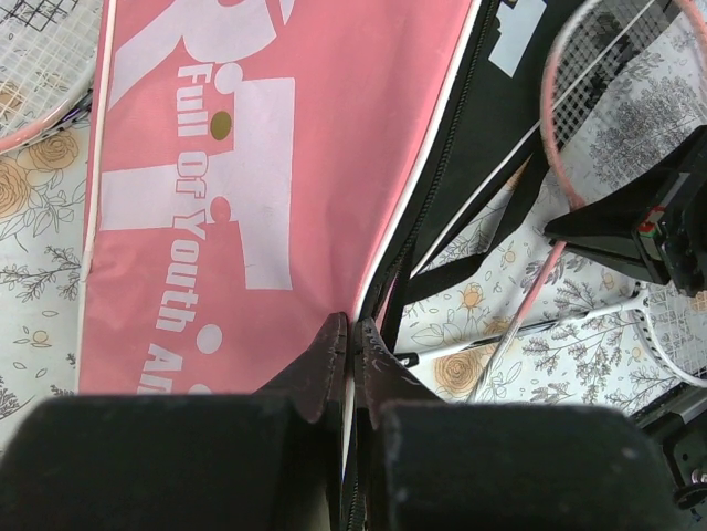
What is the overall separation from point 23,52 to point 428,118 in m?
0.270

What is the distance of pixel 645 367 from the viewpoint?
1.227 feet

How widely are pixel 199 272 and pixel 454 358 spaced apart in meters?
0.210

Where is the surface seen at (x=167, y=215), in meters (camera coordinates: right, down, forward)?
(-0.083, -0.024, 0.190)

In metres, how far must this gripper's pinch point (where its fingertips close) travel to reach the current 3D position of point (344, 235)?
0.032

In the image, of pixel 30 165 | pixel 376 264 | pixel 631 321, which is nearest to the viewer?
pixel 376 264

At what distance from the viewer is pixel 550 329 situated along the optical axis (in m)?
0.349

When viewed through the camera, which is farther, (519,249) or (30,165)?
(519,249)

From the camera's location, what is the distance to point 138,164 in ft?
0.630

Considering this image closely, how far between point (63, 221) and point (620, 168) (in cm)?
43.9

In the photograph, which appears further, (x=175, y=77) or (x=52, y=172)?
(x=52, y=172)

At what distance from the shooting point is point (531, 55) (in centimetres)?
35.6

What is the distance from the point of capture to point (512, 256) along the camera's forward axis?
13.61 inches

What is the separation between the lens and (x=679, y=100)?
0.411 metres

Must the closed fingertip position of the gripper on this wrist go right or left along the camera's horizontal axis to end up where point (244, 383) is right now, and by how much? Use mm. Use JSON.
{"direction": "left", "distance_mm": 44}

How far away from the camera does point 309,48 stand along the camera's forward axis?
0.544 ft

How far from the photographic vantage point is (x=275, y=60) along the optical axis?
170 millimetres

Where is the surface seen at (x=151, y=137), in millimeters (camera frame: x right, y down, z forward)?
(-90, -58, 190)

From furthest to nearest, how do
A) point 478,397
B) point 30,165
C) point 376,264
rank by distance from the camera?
point 478,397, point 30,165, point 376,264

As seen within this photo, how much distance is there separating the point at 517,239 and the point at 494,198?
0.039 metres

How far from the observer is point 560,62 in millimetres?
359

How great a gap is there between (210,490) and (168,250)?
7.01 inches

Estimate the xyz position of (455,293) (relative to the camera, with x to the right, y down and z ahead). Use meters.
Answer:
(0.077, 0.018, 0.330)

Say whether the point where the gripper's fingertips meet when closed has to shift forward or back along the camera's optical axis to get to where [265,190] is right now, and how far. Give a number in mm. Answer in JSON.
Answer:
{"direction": "forward", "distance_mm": 24}

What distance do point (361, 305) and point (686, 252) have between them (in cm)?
23.7

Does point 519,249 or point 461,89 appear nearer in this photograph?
point 461,89

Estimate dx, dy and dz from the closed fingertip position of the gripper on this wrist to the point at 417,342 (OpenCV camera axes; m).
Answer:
(0.047, 0.034, 0.169)
